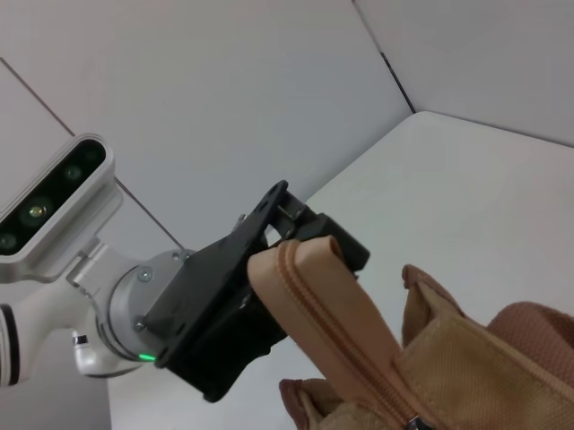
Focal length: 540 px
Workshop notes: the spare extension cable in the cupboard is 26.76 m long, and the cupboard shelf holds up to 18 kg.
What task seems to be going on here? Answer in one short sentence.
A robot arm seems to be handling a tan bag by a strip of its fabric along the zipper.
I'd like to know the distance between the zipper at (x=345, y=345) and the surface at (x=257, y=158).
I get 0.652 meters.
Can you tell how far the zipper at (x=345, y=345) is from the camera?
I'd say 0.139 meters.
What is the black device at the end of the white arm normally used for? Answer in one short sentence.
It is normally used for gripping and holding objects.
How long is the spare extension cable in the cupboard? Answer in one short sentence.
The spare extension cable is 26.76 m long.
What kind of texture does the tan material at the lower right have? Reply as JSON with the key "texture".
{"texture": "woven fabric"}
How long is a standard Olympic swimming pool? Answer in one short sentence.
A standard Olympic swimming pool is 50 metres long.
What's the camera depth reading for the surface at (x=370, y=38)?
That's 0.776 meters.
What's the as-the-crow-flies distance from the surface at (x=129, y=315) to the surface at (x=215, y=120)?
Roughly 0.505 meters in a straight line.
